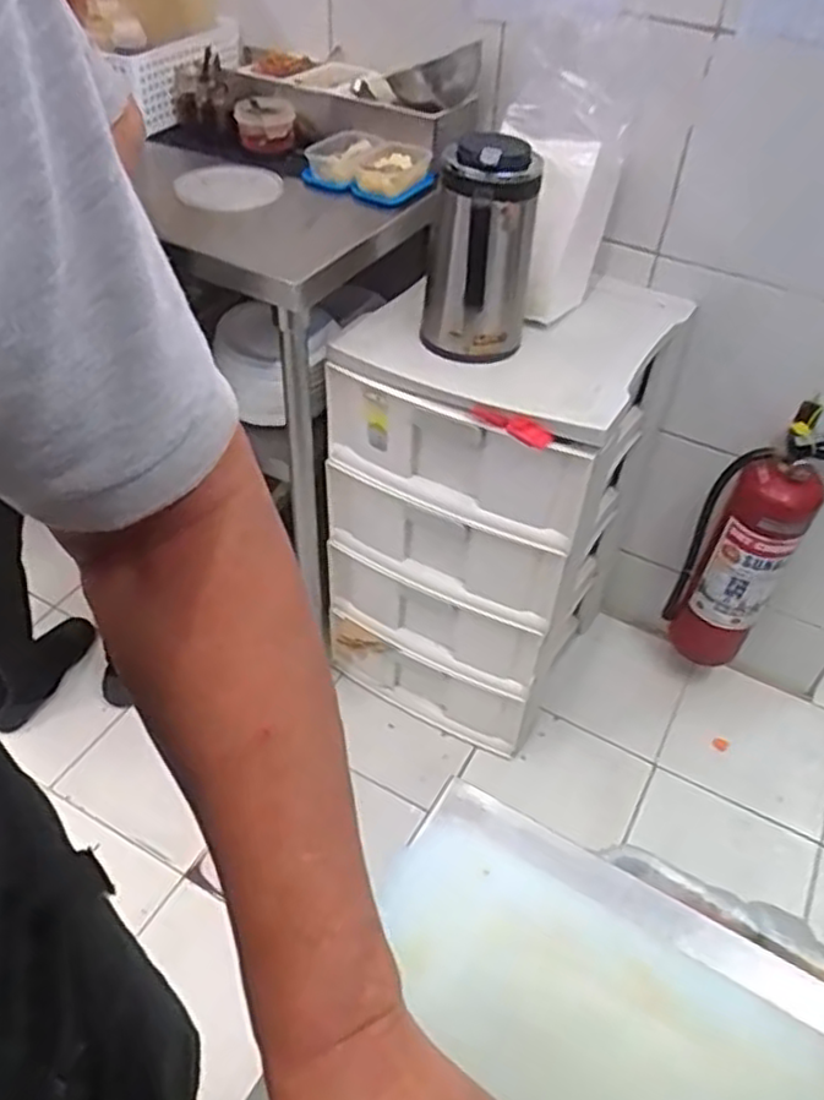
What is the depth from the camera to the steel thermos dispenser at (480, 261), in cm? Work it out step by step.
Opposite edges: (496, 132), (467, 363)
Real size across the view ~ 29.9 cm
Size in pixels = sqrt((496 - 467)**2 + (363 - 132)**2) = 233 px
Focal length ~ 810 px
Depth = focal length * real size / size in pixels = 810 * 29.9 / 233 = 103.9 cm
